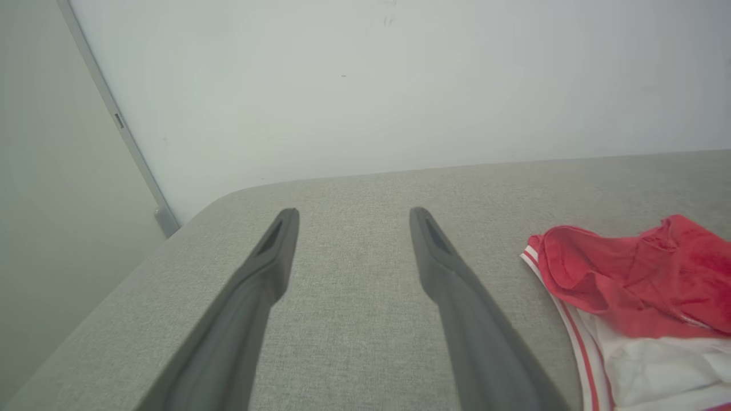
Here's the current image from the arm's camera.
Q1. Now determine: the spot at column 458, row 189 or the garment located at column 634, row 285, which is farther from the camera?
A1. The spot at column 458, row 189

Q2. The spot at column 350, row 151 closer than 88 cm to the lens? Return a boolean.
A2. True

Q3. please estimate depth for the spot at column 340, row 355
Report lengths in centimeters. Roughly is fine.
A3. 22 cm

